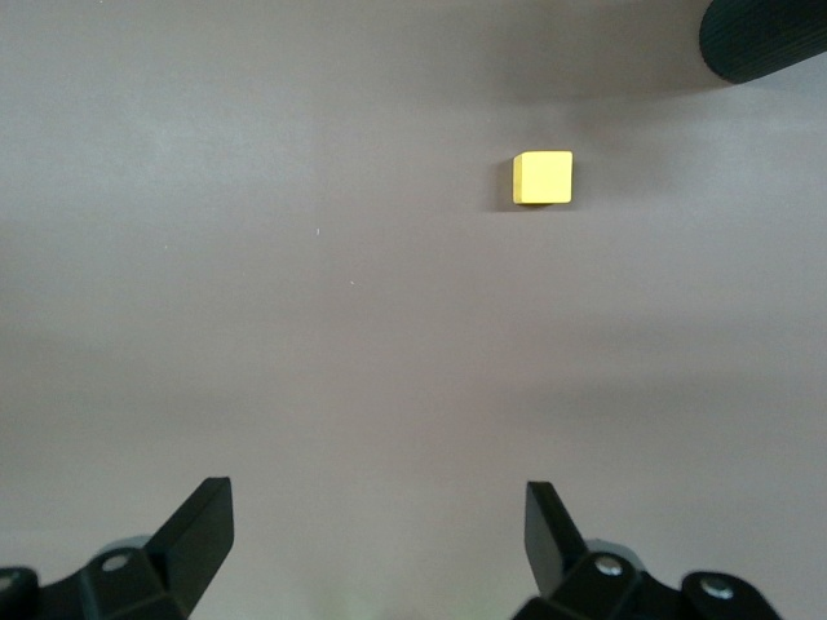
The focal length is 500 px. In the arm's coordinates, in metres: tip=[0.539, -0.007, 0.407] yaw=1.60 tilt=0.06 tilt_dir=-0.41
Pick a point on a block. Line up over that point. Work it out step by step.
Block: pixel (540, 171)
Spot straight below the gripper: (412, 304)
Gap right in the picture ≈ 0.130 m
Gap up in the picture ≈ 0.139 m
Picture right, in the arm's axes = (cos(yaw), sin(yaw)) = (cos(1.60), sin(1.60)) = (-0.029, 1.000)
Picture up, in the arm's axes = (-sin(yaw), cos(yaw)) = (-1.000, -0.029)
Move = gap right × picture right + gap up × picture up = 0.130 × (-0.029, 1.000) + 0.139 × (-1.000, -0.029) = (-0.143, 0.126) m
Target = tip + move = (0.539, -0.007) + (-0.143, 0.126) = (0.396, 0.119) m
Distance to move = √((-0.143)² + 0.126²) = 0.191 m
Already lined up (within 0.02 m)? 0.191 ≥ 0.02, so no
